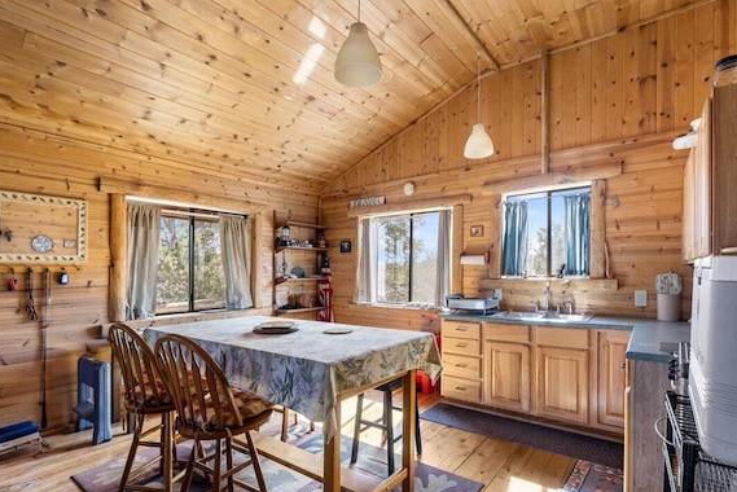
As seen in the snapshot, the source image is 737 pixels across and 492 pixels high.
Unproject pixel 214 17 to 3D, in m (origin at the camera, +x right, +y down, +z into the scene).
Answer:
(-1.07, -1.60, 2.76)

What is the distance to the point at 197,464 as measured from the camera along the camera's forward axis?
2.00m

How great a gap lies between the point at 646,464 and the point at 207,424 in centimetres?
229

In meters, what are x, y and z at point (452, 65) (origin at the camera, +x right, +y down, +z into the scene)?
(0.87, -1.85, 3.89)

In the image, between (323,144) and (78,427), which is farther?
(323,144)

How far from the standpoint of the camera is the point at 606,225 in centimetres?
335

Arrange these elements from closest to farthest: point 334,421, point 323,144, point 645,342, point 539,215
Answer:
point 334,421 → point 645,342 → point 539,215 → point 323,144

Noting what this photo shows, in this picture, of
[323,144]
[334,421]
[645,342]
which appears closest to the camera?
[334,421]

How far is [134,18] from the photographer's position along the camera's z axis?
8.53 ft

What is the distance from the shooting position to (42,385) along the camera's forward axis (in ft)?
10.6

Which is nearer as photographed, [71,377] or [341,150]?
[71,377]

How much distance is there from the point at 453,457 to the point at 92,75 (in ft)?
12.5

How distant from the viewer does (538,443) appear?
112 inches

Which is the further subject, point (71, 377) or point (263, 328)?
point (71, 377)

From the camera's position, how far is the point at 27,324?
3176mm

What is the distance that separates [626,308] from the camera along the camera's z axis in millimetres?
3210

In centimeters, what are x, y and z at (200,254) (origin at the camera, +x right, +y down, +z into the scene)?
(-191, 10, 443)

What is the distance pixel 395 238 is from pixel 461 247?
1.03 metres

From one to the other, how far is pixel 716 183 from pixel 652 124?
215 cm

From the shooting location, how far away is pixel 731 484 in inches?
36.6

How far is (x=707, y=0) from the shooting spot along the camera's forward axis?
116 inches

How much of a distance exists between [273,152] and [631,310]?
3.95 meters

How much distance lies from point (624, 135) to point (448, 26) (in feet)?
6.01
